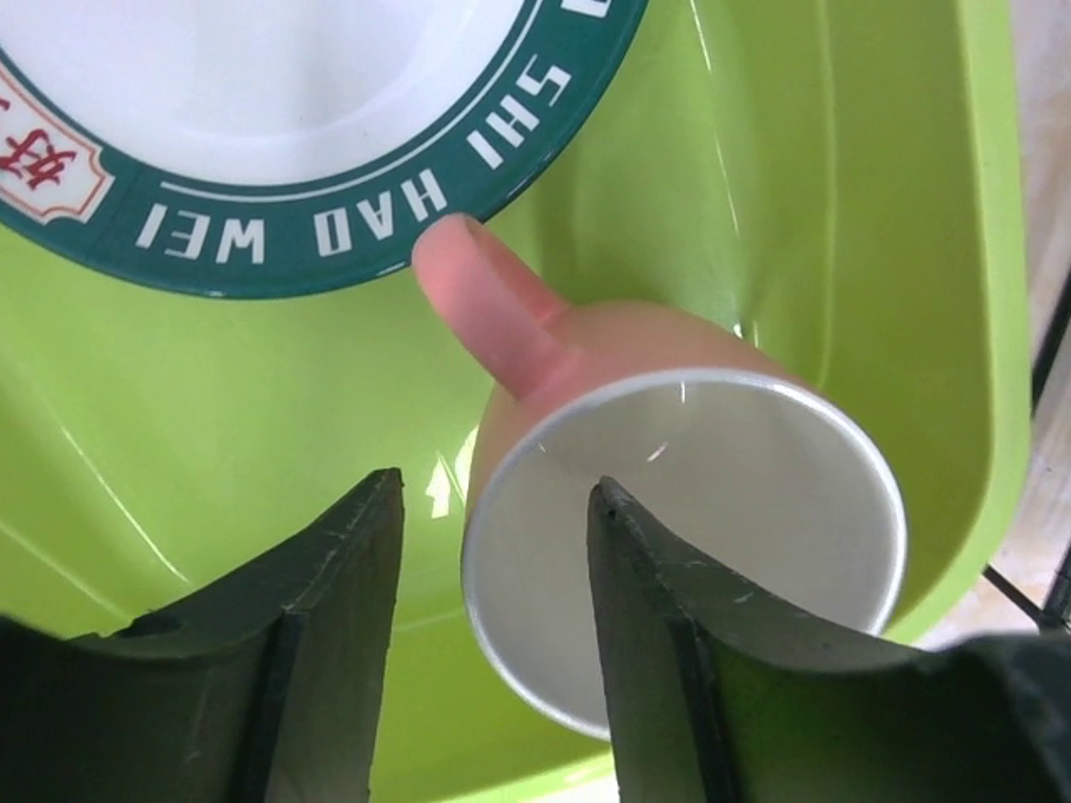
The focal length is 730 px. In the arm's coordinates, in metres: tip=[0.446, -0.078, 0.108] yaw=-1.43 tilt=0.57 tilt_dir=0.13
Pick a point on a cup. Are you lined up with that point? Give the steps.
Cup: pixel (703, 502)
Spot straight below the gripper: (488, 495)
Offset right in the picture: about 0.057 m
Offset up in the picture: about -0.019 m
Picture right, in the arm's axes = (cos(yaw), sin(yaw)) = (cos(-1.43), sin(-1.43)) = (0.140, -0.990)
Picture up, in the arm's axes = (-sin(yaw), cos(yaw)) = (0.990, 0.140)
Move = offset right * picture right + offset up * picture up = 0.057 * (0.140, -0.990) + (-0.019) * (0.990, 0.140) = (-0.011, -0.059) m
Target = tip + move = (0.446, -0.078) + (-0.011, -0.059) = (0.435, -0.137) m
Distance to move = sqrt((-0.011)^2 + (-0.059)^2) = 0.060 m
Lined up (within 0.02 m)? 0.060 >= 0.02, so no
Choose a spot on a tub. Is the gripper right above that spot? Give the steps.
Tub: pixel (19, 419)
Spot straight below the gripper: (488, 495)
Offset right in the picture: about -0.149 m
Offset up in the picture: about -0.010 m, after correcting for the viewing angle (in raw pixels, the point is above the landing spot)
Picture right, in the arm's axes = (cos(yaw), sin(yaw)) = (cos(-1.43), sin(-1.43)) = (0.140, -0.990)
Picture up, in the arm's axes = (-sin(yaw), cos(yaw)) = (0.990, 0.140)
Move = offset right * picture right + offset up * picture up = -0.149 * (0.140, -0.990) + (-0.010) * (0.990, 0.140) = (-0.031, 0.146) m
Target = tip + move = (0.446, -0.078) + (-0.031, 0.146) = (0.415, 0.068) m
Distance to move = sqrt((-0.031)^2 + 0.146^2) = 0.149 m
Lined up (within 0.02 m)? 0.149 >= 0.02, so no
